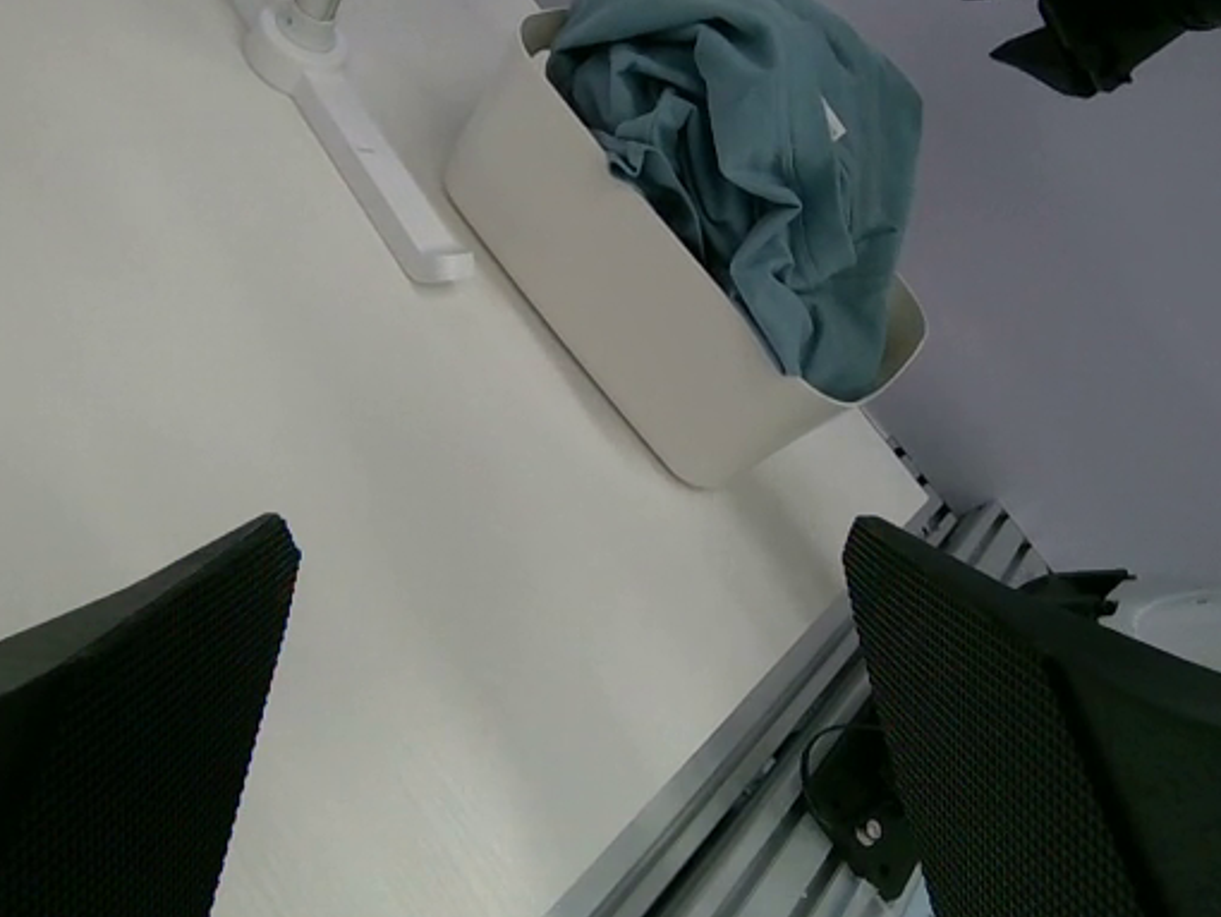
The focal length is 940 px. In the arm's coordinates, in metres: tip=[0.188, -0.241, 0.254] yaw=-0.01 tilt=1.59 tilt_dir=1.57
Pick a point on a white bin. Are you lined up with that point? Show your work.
White bin: pixel (623, 295)
Spot straight below the gripper: (166, 891)
Offset right in the image ≈ 0.140 m
Offset up in the image ≈ 0.311 m
Image right, in the arm's axes = (cos(yaw), sin(yaw)) = (cos(-0.01), sin(-0.01)) = (1.000, -0.010)
Image up, in the arm's axes = (-sin(yaw), cos(yaw)) = (0.010, 1.000)
Move = offset right × image right + offset up × image up = 0.140 × (1.000, -0.010) + 0.311 × (0.010, 1.000) = (0.143, 0.310) m
Goal = tip + move = (0.188, -0.241) + (0.143, 0.310) = (0.331, 0.069) m
Length of the move = √(0.143² + 0.310²) = 0.341 m
Lined up (within 0.02 m)? 0.341 ≥ 0.02, so no
